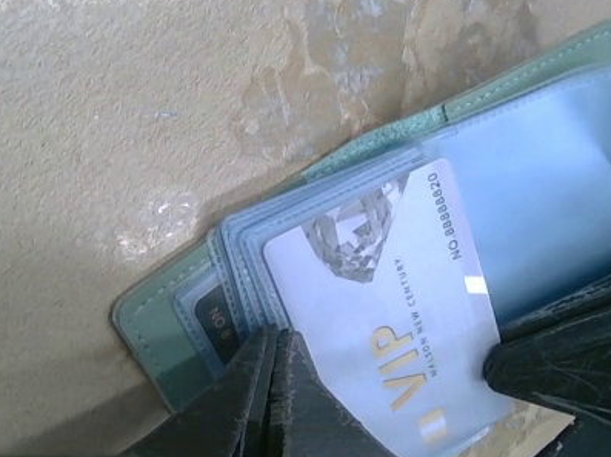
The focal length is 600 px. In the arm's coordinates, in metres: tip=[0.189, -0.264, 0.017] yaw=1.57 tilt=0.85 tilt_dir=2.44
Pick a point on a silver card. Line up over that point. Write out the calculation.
Silver card: at (376, 316)
Where the gripper would land: (253, 330)
Offset right in the picture ≈ 0.032 m
Offset up in the picture ≈ 0.001 m
Picture right, in the arm's axes = (cos(yaw), sin(yaw)) = (cos(1.57), sin(1.57)) = (0.001, 1.000)
Picture up, in the arm's axes = (-sin(yaw), cos(yaw)) = (-1.000, 0.001)
Move = offset right · picture right + offset up · picture up = 0.032 · (0.001, 1.000) + 0.001 · (-1.000, 0.001) = (-0.001, 0.032) m
Goal = tip + move = (0.189, -0.264) + (-0.001, 0.032) = (0.188, -0.232) m
Length of the move = √((-0.001)² + 0.032²) = 0.032 m
Already lined up (within 0.02 m)? 0.032 ≥ 0.02, so no
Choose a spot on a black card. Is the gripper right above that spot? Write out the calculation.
Black card: at (216, 325)
Where the gripper would land: (253, 330)
Offset right in the picture ≈ -0.013 m
Offset up in the picture ≈ 0.006 m
Picture right, in the arm's axes = (cos(yaw), sin(yaw)) = (cos(1.57), sin(1.57)) = (0.001, 1.000)
Picture up, in the arm's axes = (-sin(yaw), cos(yaw)) = (-1.000, 0.001)
Move = offset right · picture right + offset up · picture up = -0.013 · (0.001, 1.000) + 0.006 · (-1.000, 0.001) = (-0.006, -0.013) m
Goal = tip + move = (0.189, -0.264) + (-0.006, -0.013) = (0.183, -0.277) m
Length of the move = √((-0.006)² + (-0.013)²) = 0.014 m
Lined up (within 0.02 m)? 0.014 < 0.02, so yes
